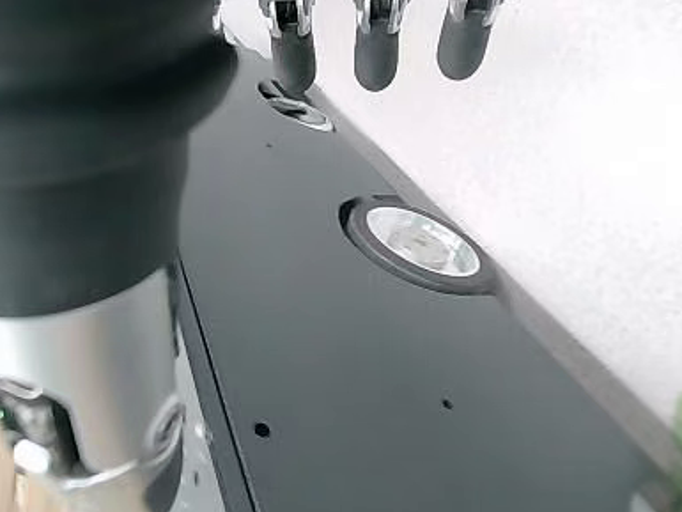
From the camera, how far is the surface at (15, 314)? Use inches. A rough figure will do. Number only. 2
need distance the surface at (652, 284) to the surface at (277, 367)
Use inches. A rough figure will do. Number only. 13
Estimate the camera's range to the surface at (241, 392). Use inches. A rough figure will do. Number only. 12
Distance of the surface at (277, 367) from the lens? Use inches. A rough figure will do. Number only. 13
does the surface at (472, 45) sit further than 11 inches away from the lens no
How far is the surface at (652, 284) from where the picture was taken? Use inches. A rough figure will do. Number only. 19
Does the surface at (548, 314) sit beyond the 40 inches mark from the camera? no
